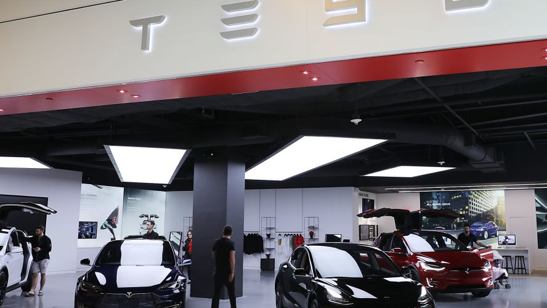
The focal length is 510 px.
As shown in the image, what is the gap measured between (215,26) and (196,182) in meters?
7.19

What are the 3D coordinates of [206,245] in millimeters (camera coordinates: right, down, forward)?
(-1437, 1957, 11139)

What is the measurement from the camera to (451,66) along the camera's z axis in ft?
14.1

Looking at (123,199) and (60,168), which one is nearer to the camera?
(60,168)

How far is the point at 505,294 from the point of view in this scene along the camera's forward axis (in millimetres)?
11481

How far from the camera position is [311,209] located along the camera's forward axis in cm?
1949

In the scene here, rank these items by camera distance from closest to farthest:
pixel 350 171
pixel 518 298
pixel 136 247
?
1. pixel 136 247
2. pixel 518 298
3. pixel 350 171

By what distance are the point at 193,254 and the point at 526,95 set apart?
24.0 feet

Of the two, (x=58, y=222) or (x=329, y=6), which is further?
(x=58, y=222)

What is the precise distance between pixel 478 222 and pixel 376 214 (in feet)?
29.6

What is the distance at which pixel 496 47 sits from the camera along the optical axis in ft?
12.6

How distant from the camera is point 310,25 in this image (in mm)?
4361

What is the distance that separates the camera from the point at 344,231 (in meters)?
19.0

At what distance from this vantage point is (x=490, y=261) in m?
12.3

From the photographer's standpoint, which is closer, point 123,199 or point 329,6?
point 329,6

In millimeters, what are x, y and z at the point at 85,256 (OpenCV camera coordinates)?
(-7054, 3855, 19799)

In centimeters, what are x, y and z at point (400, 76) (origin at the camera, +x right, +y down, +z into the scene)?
(119, -72, 473)

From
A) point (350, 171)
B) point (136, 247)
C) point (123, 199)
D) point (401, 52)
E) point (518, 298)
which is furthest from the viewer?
point (123, 199)

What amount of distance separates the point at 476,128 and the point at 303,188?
842 centimetres

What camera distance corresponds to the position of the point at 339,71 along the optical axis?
14.9ft

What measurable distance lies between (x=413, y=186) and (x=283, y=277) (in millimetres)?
10842

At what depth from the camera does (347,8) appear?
424cm

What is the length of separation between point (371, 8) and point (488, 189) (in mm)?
17160
